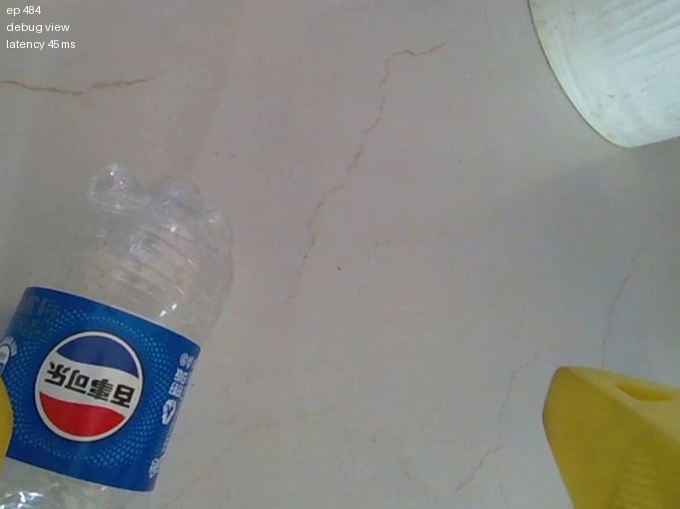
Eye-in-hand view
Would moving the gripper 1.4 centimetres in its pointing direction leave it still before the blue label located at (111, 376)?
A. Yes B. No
A
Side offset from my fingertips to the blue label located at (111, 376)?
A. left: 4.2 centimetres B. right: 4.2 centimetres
A
